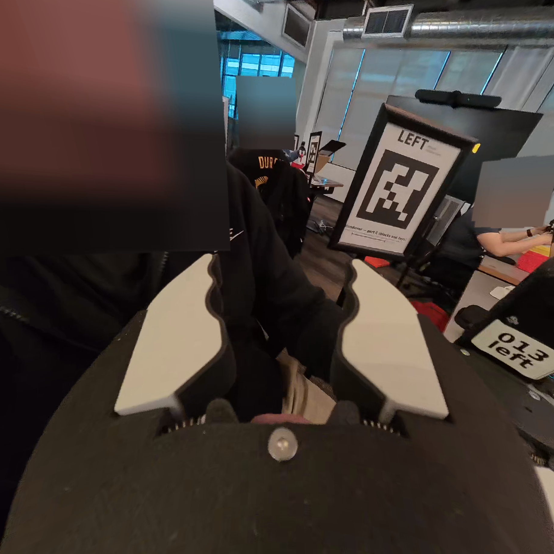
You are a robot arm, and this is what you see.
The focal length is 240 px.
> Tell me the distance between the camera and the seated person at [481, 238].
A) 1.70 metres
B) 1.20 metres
A
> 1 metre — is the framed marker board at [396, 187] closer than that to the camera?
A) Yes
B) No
A
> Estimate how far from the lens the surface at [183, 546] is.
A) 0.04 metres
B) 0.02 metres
A
